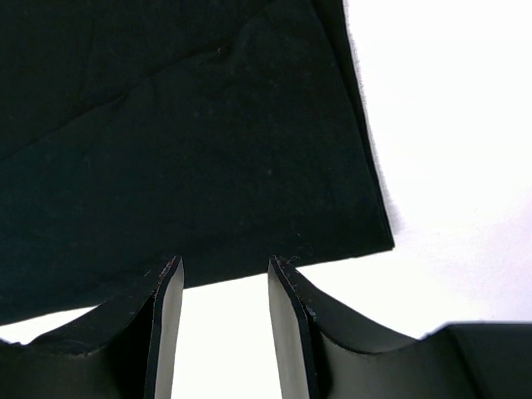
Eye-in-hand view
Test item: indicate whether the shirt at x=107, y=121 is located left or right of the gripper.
left
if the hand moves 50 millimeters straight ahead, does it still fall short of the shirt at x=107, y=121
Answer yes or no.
Yes
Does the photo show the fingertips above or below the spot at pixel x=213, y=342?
Above
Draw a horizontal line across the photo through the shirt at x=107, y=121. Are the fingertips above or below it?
Below
